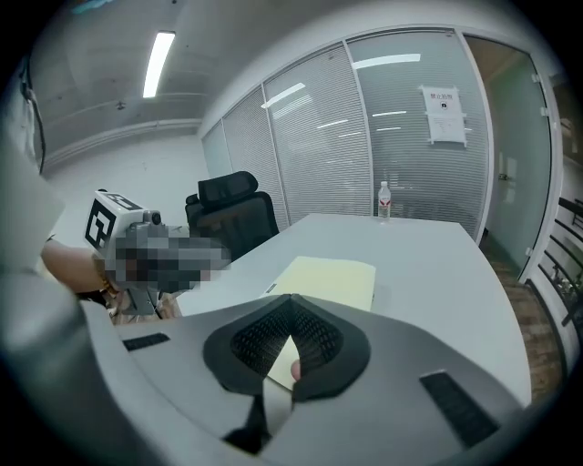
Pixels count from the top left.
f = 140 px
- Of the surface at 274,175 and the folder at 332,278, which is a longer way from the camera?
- The surface at 274,175 is more distant.
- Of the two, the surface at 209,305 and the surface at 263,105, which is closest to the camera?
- Pretty sure it's the surface at 209,305.
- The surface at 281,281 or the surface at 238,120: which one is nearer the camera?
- The closer one is the surface at 281,281.
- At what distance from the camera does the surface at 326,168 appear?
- About 1.31 m from the camera.
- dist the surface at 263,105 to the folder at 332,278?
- About 2.06 m apart.
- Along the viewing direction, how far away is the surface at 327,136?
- Depth: 1.17 m.
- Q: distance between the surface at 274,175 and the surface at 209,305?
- It's about 1.68 m.
